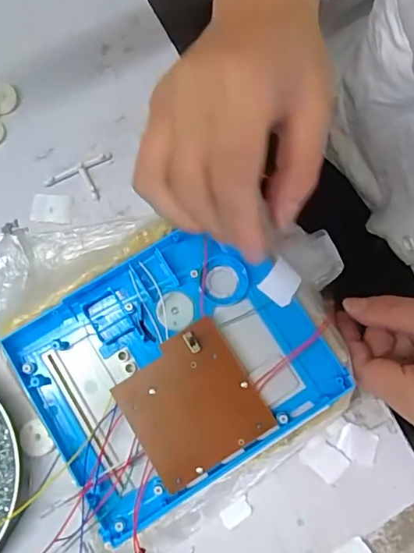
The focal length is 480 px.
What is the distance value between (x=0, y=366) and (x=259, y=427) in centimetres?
17.5

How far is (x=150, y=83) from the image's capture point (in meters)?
0.357

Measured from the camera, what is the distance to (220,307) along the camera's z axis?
0.980 feet

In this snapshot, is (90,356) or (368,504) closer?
(90,356)

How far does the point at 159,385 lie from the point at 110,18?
11.19 inches

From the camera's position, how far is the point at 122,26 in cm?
36.3

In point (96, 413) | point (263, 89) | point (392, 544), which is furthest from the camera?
point (392, 544)

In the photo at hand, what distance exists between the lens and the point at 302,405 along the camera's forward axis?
292mm

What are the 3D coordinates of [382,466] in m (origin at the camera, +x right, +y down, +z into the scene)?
(0.109, 0.120, 0.316)

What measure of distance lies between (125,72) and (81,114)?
4.7cm

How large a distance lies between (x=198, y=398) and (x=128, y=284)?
3.19 inches

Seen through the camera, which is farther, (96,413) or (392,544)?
(392,544)

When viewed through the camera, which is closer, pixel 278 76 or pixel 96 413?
pixel 278 76

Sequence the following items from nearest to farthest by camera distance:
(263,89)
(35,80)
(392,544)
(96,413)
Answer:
1. (263,89)
2. (96,413)
3. (392,544)
4. (35,80)

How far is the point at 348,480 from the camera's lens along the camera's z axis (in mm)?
314

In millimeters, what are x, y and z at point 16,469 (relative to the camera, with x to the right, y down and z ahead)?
(-120, 120, 289)

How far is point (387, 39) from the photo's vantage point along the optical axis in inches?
11.24

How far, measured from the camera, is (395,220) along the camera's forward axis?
1.122 feet

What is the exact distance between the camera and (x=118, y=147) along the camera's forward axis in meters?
0.348

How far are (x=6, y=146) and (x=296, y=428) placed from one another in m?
0.277

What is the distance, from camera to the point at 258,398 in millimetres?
283

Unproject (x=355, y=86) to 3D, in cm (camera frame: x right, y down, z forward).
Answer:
(10.2, -13.3, 34.2)

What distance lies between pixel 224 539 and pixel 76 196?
248 mm
